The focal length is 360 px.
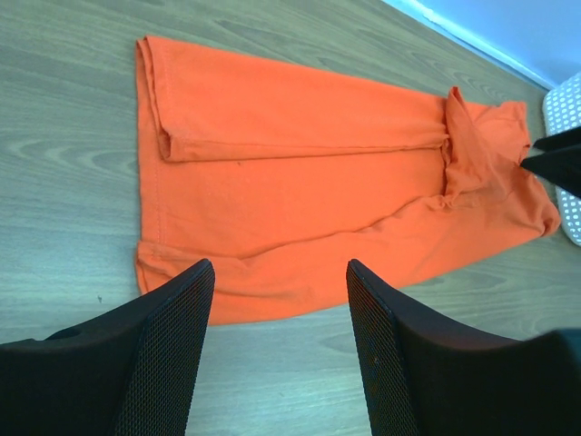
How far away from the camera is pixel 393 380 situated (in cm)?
7.9

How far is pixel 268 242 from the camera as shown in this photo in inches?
13.08

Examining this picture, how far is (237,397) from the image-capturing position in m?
0.29

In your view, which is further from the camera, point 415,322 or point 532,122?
point 532,122

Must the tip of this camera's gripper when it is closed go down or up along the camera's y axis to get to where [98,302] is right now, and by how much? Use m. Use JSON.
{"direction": "down", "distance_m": 0.041}

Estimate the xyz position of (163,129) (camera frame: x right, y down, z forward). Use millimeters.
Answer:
(-108, -78, 296)

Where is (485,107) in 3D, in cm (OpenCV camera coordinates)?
(30.5, -18.3, 55.9)

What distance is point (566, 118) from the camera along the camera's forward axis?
2.023 feet

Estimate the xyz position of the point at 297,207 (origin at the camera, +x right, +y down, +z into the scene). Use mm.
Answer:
(4, -15, 355)

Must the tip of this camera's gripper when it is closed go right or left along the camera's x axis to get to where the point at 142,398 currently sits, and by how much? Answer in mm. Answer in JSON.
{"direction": "left", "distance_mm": 28}

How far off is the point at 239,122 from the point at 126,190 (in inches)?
4.75

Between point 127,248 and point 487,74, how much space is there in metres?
0.63

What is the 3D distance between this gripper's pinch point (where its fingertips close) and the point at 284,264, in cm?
18.0

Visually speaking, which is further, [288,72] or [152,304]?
[288,72]

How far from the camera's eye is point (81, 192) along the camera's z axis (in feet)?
0.87

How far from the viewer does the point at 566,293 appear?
0.59 meters

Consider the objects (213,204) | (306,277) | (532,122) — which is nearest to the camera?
(213,204)

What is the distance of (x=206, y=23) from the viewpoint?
13.73 inches

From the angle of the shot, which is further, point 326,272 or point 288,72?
point 288,72

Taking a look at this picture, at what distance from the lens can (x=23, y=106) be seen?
25.8 cm

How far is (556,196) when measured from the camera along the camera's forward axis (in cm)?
62.9

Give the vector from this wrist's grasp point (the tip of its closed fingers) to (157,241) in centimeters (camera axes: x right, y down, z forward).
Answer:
(-10.2, -0.2, 13.2)

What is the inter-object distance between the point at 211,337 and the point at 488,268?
0.40 metres

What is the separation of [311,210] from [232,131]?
0.11 m

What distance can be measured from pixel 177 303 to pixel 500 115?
619 millimetres

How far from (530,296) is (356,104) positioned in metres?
0.40

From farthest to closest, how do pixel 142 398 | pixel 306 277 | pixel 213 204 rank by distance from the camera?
pixel 306 277 > pixel 213 204 > pixel 142 398
